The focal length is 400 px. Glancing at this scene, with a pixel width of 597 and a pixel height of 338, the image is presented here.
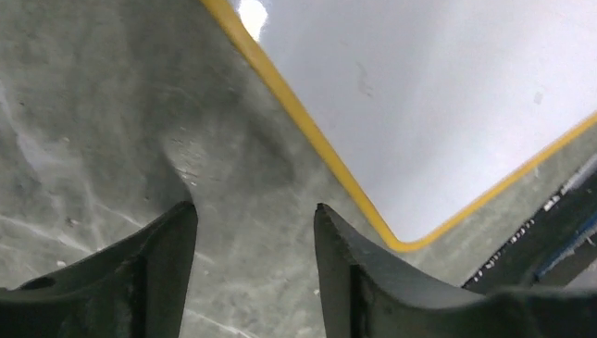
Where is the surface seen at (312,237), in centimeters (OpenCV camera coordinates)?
(0.6, 3.2, 18.8)

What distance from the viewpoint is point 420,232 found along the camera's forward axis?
0.716ft

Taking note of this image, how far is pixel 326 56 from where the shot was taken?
0.132 m

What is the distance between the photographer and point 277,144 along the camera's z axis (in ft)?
0.488

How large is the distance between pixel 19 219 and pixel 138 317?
0.246 feet

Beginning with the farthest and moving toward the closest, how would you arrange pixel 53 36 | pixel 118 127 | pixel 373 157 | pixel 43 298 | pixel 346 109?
1. pixel 373 157
2. pixel 346 109
3. pixel 118 127
4. pixel 53 36
5. pixel 43 298

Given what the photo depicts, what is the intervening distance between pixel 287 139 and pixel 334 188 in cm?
3.8

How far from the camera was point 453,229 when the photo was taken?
0.232 meters

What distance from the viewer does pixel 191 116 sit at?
12.8 centimetres

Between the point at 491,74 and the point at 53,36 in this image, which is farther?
the point at 491,74

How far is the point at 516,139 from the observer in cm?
20.3

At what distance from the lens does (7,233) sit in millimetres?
126

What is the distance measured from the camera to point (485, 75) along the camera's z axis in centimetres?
16.8

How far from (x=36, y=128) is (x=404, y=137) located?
0.134m

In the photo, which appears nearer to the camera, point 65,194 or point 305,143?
point 65,194

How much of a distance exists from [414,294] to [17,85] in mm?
111

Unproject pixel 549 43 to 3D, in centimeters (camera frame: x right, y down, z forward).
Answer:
(10.3, -5.2, 17.1)

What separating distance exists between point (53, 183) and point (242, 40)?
7.6 cm

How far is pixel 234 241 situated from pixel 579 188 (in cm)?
22.4

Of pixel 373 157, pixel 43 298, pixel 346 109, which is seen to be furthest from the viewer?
pixel 373 157

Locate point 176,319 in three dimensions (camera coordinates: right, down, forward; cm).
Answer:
(-3.6, 4.4, 11.4)

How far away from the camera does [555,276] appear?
316 mm

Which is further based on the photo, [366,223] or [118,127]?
[366,223]
